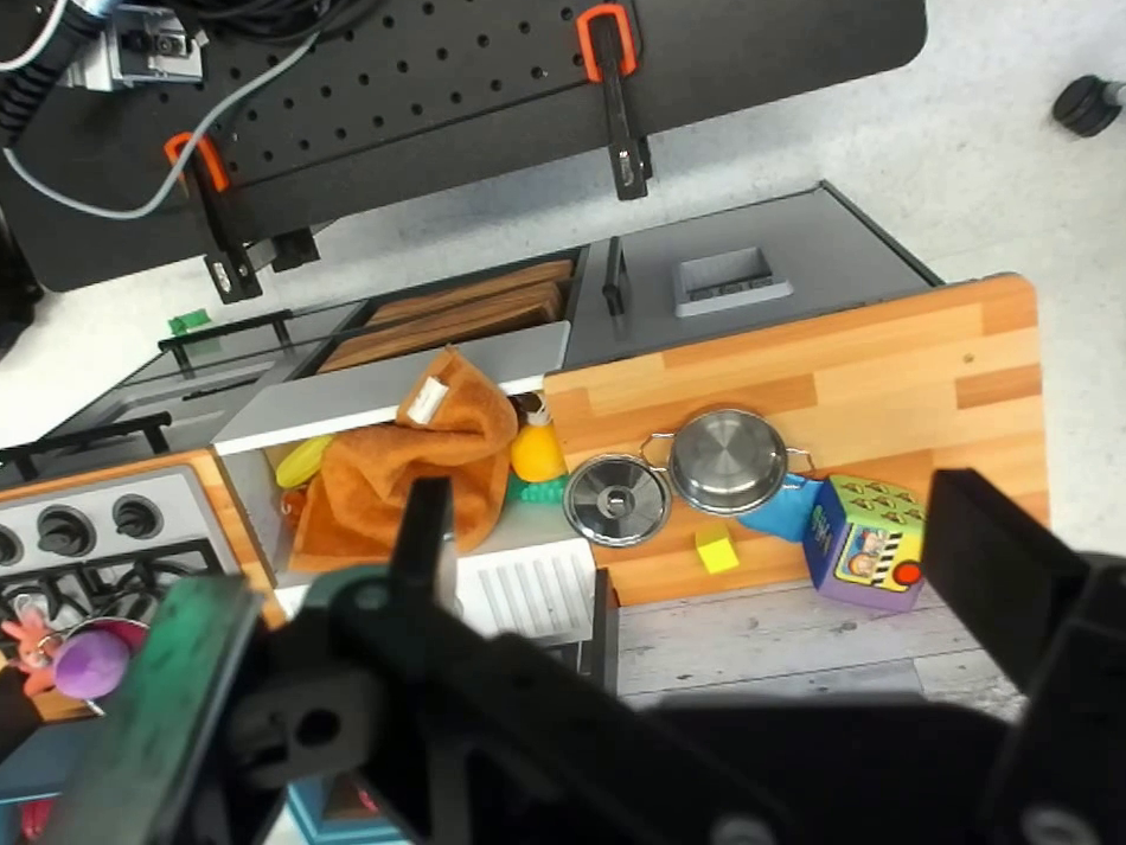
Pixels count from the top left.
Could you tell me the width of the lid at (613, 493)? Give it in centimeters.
8.6
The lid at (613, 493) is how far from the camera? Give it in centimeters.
78.3
